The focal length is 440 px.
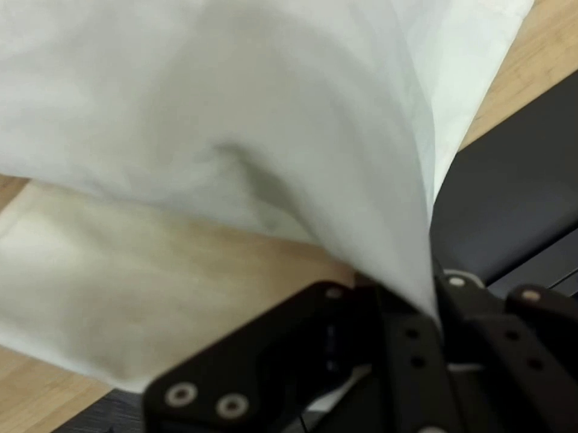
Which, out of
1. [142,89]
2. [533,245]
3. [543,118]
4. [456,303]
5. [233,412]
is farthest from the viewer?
[533,245]

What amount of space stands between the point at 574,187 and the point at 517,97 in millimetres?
1981

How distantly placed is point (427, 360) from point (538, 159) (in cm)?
194.2

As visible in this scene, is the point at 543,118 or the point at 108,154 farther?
the point at 543,118

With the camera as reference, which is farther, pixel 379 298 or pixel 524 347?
pixel 379 298

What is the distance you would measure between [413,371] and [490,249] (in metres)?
2.113

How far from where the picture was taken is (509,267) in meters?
2.130

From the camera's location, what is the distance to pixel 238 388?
0.087 meters

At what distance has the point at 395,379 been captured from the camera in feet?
0.259

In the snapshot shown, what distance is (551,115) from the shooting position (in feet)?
5.267

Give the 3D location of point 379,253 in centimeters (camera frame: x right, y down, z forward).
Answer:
(3.0, 1.2, 14.3)

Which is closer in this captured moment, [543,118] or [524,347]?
[524,347]

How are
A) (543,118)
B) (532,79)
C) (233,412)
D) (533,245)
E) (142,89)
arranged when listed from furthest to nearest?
(533,245) > (543,118) > (532,79) > (142,89) > (233,412)

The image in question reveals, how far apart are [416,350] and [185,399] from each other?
46mm

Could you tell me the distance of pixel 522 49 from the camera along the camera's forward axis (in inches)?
11.46

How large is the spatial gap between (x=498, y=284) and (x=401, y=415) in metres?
2.316

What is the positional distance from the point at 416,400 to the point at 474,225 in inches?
75.64

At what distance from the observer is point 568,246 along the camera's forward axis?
2081mm

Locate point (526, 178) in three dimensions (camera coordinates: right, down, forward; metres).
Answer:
(0.994, -0.158, 1.776)

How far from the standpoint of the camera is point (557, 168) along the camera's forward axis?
1.810 meters

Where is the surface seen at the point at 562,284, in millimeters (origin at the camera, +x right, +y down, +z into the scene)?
(1290, 323, 1986)

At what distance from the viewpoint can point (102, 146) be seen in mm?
206

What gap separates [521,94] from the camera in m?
0.314
